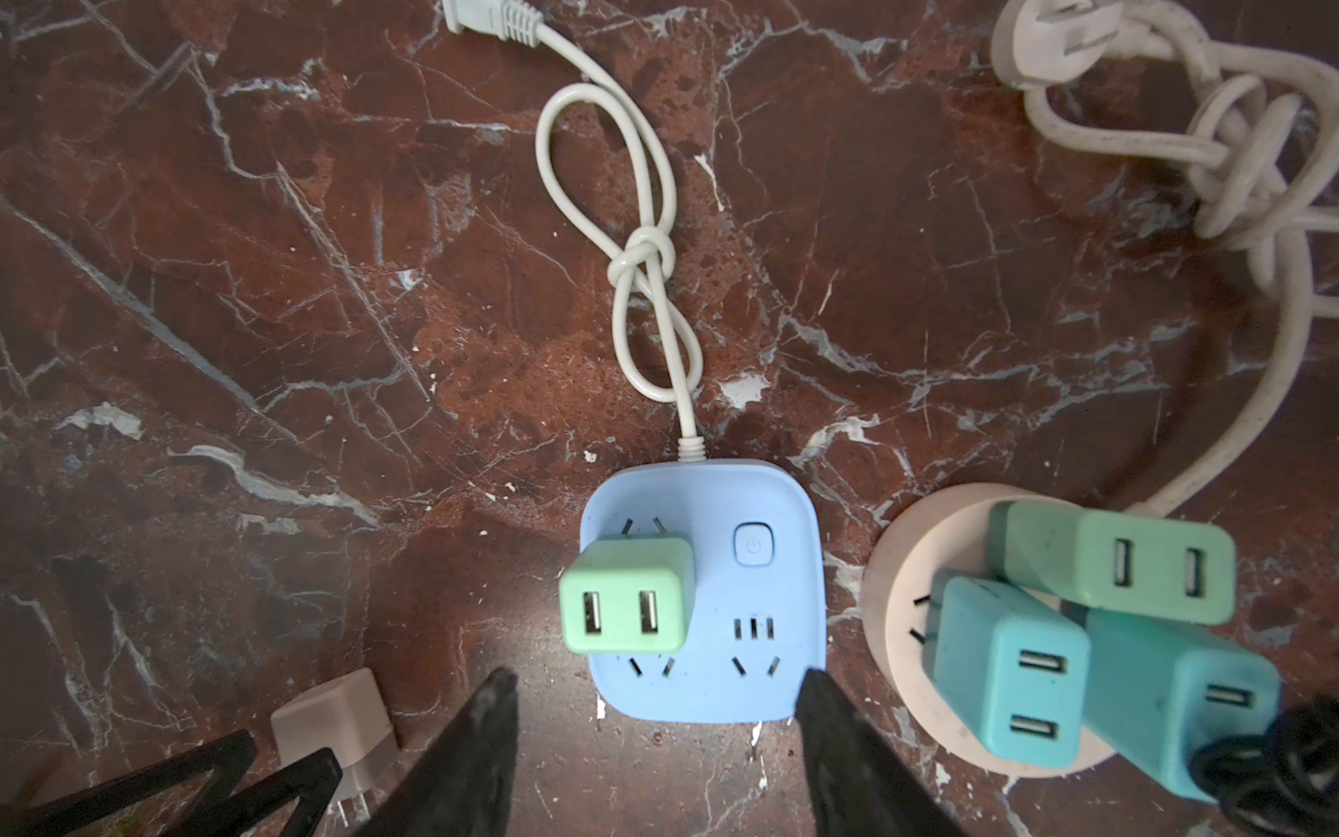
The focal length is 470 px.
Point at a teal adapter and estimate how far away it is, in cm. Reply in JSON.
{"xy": [1183, 690], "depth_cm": 13.1}
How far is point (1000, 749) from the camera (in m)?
0.137
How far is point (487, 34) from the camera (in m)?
0.229
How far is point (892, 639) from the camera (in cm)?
18.4
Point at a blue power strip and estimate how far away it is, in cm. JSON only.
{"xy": [736, 507], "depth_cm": 18.9}
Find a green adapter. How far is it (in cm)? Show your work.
Location: (630, 582)
Opposite edges: (559, 594), (693, 593)
Apparent size = √((693 - 559)² + (594 - 593)²) = 134 px
True size ≈ 4.2 cm
Depth = focal length × true size / apparent size = 470 × 4.2 / 134 = 14.7 cm
